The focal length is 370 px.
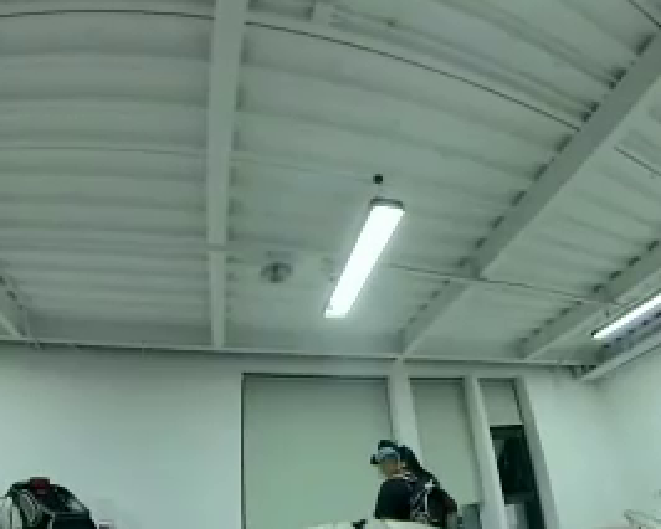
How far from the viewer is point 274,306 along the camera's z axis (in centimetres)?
332.8

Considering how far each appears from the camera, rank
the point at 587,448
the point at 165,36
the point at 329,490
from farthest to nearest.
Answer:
the point at 587,448 → the point at 329,490 → the point at 165,36

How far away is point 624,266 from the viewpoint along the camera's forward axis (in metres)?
3.078

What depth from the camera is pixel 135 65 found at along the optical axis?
1.592 m

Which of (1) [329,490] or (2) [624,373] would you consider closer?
(1) [329,490]

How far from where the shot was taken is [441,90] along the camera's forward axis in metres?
1.814

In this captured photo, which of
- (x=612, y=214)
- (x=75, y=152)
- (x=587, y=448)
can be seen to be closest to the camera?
(x=75, y=152)

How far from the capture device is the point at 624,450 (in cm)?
365.1

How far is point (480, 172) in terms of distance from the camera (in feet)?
7.322

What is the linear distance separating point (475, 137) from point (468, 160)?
15.8 cm

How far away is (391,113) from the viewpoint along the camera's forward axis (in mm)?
1908

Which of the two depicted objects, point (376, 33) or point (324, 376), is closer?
point (376, 33)

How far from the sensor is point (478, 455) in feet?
12.280

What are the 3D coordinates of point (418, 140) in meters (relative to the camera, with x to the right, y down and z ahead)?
(0.477, -0.696, 2.051)

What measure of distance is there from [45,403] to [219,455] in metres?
1.766

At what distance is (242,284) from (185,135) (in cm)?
138.2

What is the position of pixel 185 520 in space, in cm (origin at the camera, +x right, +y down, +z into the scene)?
(-129.0, 213.1, 261.9)

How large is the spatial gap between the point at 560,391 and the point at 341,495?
325.3 centimetres

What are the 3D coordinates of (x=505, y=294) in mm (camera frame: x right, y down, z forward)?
(1664, 244, 3359)

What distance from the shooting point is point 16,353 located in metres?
3.107

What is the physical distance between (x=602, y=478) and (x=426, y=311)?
11.122 ft

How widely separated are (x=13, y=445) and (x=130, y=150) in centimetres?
291.4

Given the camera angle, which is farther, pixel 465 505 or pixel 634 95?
pixel 465 505
